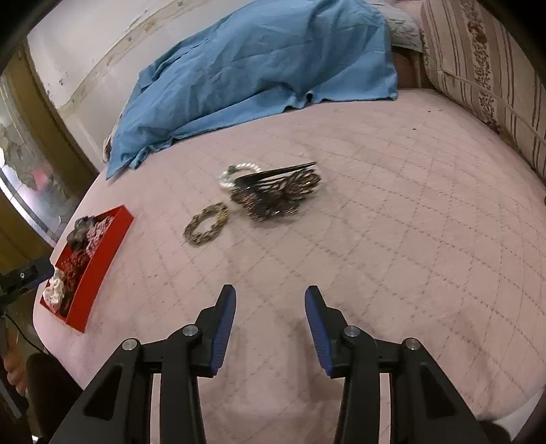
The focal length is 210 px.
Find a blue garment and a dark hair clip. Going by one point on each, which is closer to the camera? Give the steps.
Blue garment: pixel (273, 56), depth ~ 37.0 cm
Dark hair clip: pixel (270, 193), depth ~ 20.4 cm
Compare the depths: 20.4 < 37.0
Closer to the camera: dark hair clip
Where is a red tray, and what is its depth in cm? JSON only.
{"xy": [94, 275], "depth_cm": 23.6}
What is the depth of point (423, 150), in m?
0.22
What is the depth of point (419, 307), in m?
0.12
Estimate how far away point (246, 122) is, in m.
0.45
